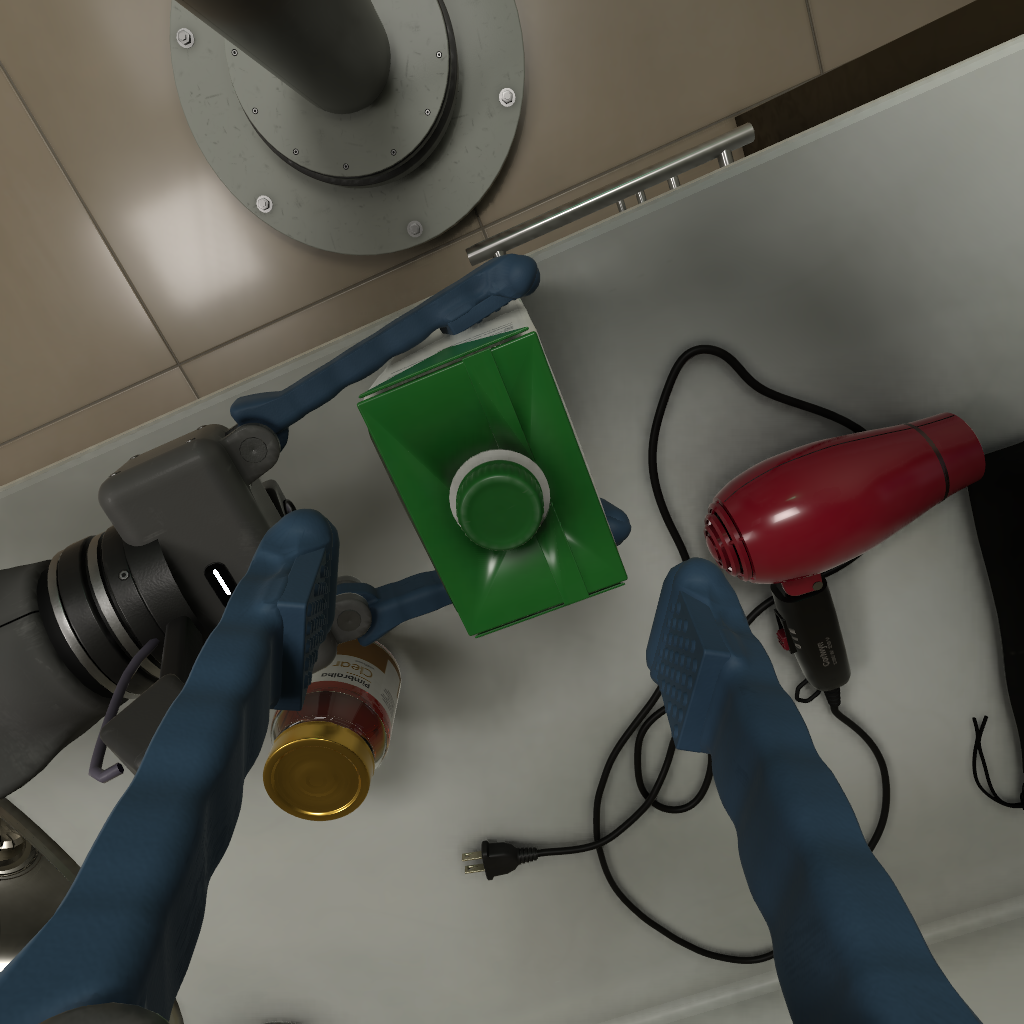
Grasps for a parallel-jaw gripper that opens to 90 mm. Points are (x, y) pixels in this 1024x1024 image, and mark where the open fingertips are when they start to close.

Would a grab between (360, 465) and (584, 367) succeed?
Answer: Yes

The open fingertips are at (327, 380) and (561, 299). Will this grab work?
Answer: No

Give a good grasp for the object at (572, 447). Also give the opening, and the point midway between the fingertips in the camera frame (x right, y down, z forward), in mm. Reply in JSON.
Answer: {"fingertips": [[385, 523], [612, 436]], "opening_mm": 83, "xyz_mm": [-5, -11, 237]}

